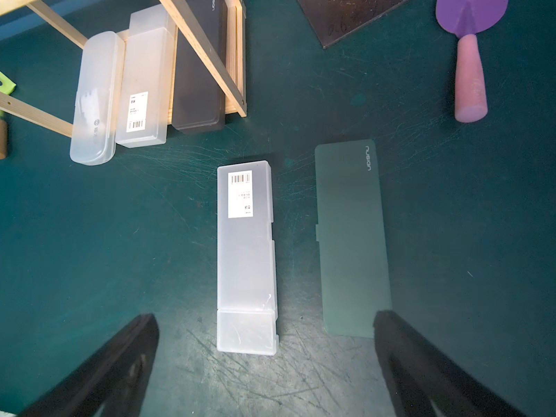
Is the purple toy shovel seen at (466,18) less than 60 cm away from the gripper tips or not? (yes/no)
Yes.
Does the end effector have to travel left to line up with the frosted labelled case seen at (245,245)? (yes/no)
Yes.
Find the left/right offset of the black case seen at (199,100) relative to the tips of the gripper.
The left-right offset of the black case seen at (199,100) with respect to the end effector is 8.6 cm to the left.
How much approach distance remains between the fingertips and the black case seen at (199,100)?
The remaining forward travel before the fingers are even with the black case seen at (199,100) is 27.6 cm.
Per the end effector's camera, does it need to go up or down to point at the black case seen at (199,100)?
The gripper, to aim squarely at the black case seen at (199,100), must move in the image up.
Range to the frosted labelled case seen at (245,245)?
From where the picture was taken, the frosted labelled case seen at (245,245) is about 29.1 cm away.
